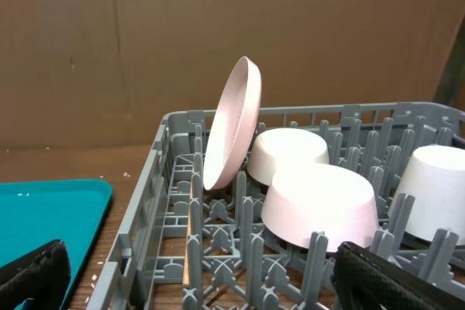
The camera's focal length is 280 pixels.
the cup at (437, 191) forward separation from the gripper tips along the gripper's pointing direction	161 millimeters
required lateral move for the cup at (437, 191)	right
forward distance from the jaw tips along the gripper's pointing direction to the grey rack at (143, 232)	139 millimeters
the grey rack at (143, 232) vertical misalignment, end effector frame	108 millimeters down
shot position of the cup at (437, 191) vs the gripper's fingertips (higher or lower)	higher
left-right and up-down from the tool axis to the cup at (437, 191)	231 millimeters right, 75 millimeters down
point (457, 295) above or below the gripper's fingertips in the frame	below
